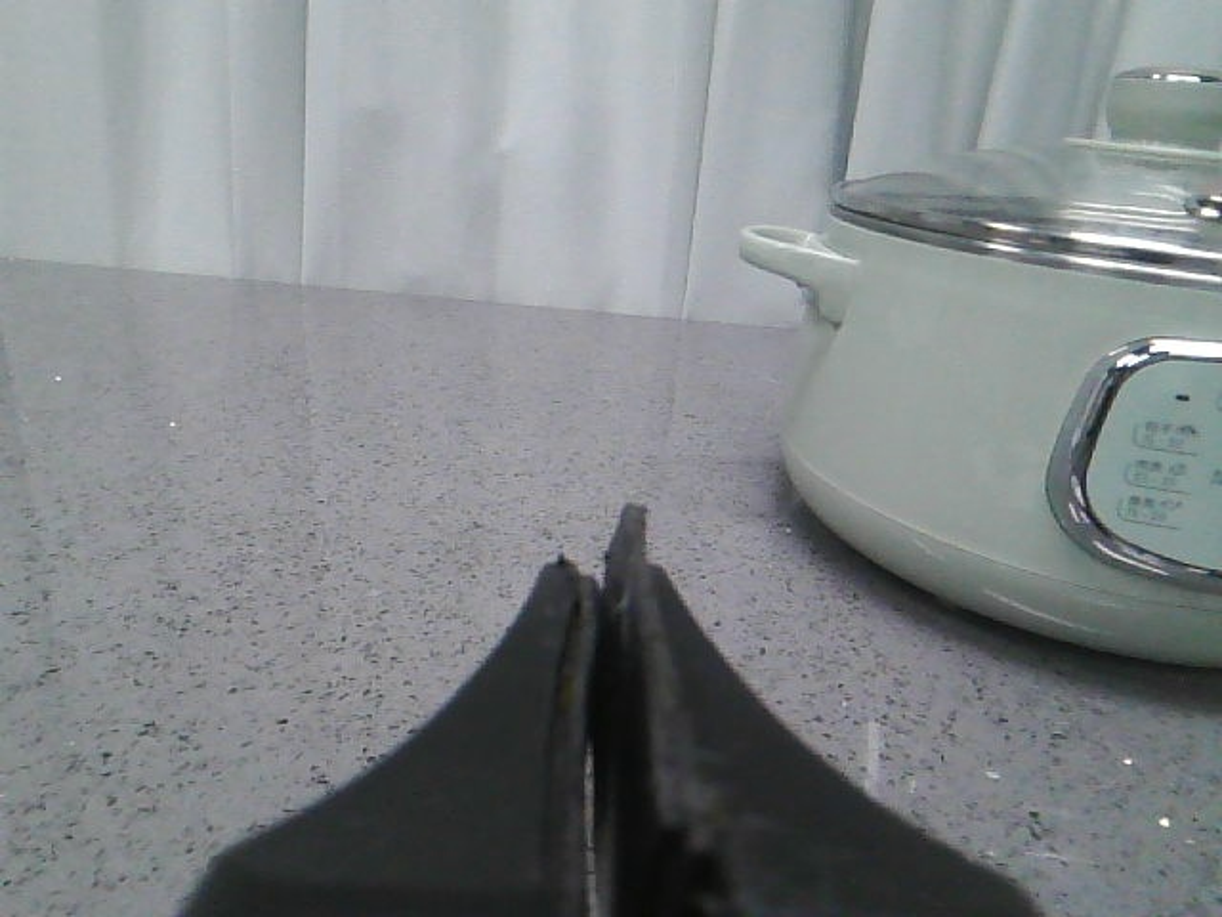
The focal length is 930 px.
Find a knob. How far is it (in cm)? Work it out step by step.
Position in the image: (1165, 104)
Opposite edges: (1162, 142), (1165, 69)
Apparent size = sqrt((1165 - 1162)^2 + (142 - 69)^2) = 73 px
Actual size: about 2.6 cm
Distance from the camera = focal length * actual size / apparent size = 930 * 2.6 / 73 = 33.1 cm
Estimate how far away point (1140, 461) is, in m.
0.274
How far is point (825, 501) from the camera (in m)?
0.360
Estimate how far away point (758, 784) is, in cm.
7.0
